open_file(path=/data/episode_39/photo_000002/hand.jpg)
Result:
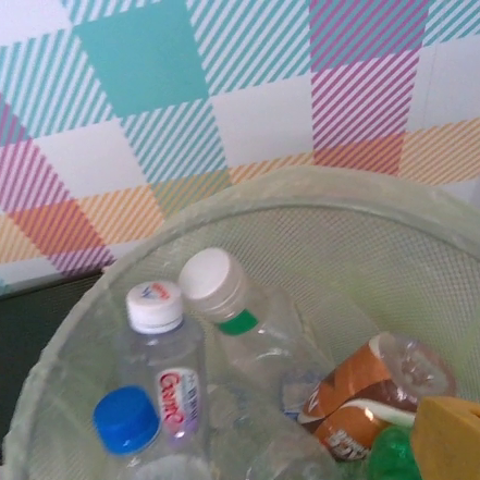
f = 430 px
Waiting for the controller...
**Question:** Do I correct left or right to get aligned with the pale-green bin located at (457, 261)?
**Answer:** right

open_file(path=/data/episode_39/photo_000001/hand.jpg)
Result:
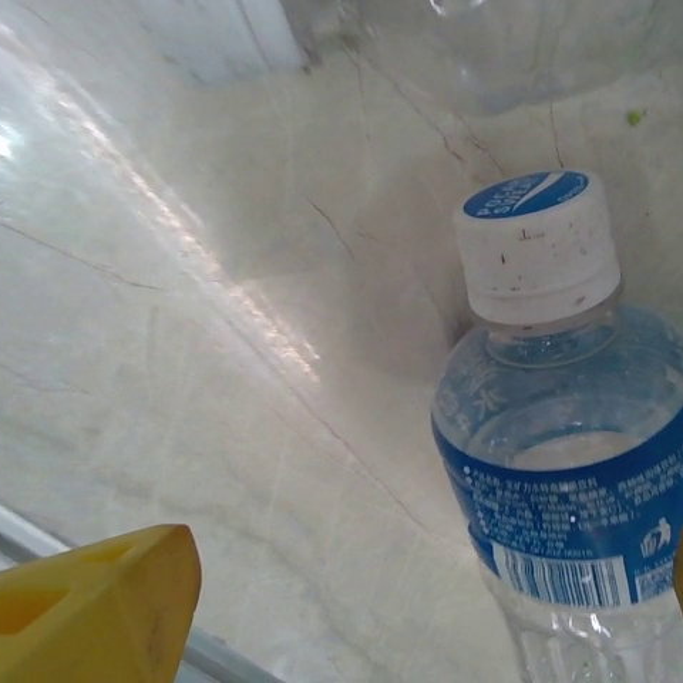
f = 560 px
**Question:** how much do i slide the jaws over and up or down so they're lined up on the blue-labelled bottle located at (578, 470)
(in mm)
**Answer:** right by 26 mm; up by 6 mm

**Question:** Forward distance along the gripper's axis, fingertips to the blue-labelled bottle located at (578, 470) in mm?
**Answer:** 15 mm

